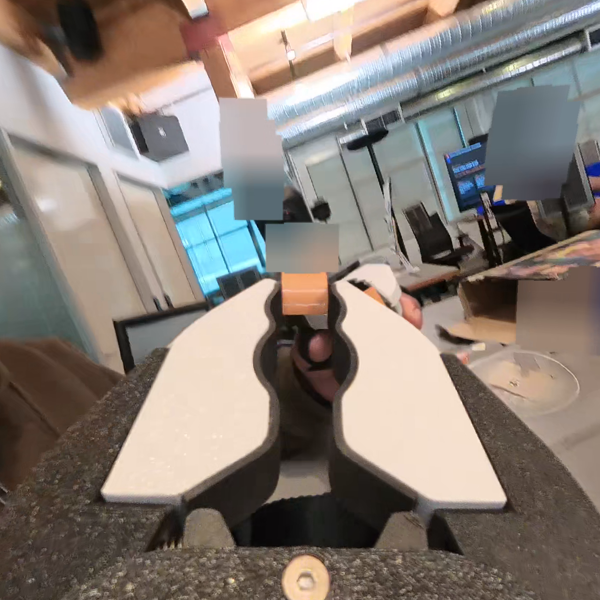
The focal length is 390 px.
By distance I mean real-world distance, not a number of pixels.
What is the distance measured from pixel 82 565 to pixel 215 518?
0.72 inches

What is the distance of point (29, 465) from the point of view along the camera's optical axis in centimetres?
29.4

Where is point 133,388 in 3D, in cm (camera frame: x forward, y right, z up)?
(8.3, -3.5, -1.9)

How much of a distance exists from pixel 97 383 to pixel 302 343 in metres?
0.262

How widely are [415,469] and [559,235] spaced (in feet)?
8.364

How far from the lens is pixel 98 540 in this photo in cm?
5.7

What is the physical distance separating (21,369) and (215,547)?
1.274ft

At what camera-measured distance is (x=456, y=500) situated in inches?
2.46

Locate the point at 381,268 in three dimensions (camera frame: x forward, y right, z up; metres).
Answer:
(0.257, 0.054, 0.020)

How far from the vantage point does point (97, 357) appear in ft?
8.767

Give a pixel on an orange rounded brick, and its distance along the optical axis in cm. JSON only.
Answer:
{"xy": [304, 300], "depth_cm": 13.4}

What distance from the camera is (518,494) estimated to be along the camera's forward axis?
63 millimetres

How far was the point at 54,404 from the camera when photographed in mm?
349

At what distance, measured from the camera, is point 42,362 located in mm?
377

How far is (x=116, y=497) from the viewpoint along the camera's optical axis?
6.2 centimetres
